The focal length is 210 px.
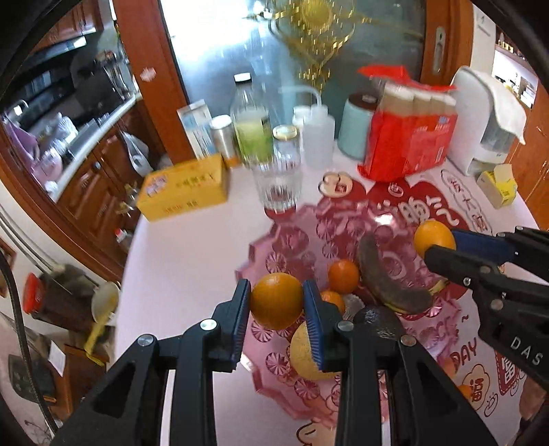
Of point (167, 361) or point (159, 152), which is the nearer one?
point (167, 361)

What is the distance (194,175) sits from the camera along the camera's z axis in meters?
0.380

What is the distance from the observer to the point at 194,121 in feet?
1.273

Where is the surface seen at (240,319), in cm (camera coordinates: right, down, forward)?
(-1.4, 3.8, 8.5)

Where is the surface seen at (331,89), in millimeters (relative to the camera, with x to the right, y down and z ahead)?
(137, -338, 402)

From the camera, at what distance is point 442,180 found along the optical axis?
38.1cm

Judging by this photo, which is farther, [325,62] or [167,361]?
[325,62]

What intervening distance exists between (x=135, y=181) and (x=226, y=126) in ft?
4.494

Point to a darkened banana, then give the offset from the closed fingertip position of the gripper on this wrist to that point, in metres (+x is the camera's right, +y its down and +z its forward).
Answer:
(391, 285), offset (0.141, 0.028, 0.087)

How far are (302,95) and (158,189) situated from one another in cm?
39.1

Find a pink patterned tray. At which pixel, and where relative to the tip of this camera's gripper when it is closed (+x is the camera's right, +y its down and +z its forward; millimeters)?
(295, 237), offset (30, -29, 147)

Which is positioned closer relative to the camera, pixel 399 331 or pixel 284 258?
pixel 399 331

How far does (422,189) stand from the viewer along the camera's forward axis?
14.58 inches

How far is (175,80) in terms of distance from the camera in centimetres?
32.4

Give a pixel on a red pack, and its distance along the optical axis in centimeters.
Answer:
(408, 144), 31.2 centimeters

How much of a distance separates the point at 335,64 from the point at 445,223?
415 mm

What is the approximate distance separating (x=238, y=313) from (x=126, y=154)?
1.708 m

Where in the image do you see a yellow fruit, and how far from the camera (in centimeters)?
(304, 353), 17.3 centimeters

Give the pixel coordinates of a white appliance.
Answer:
(480, 120)

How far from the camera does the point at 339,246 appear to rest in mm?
289

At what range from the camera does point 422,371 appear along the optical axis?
49 mm

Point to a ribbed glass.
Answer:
(278, 185)

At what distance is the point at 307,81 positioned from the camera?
15.59 inches
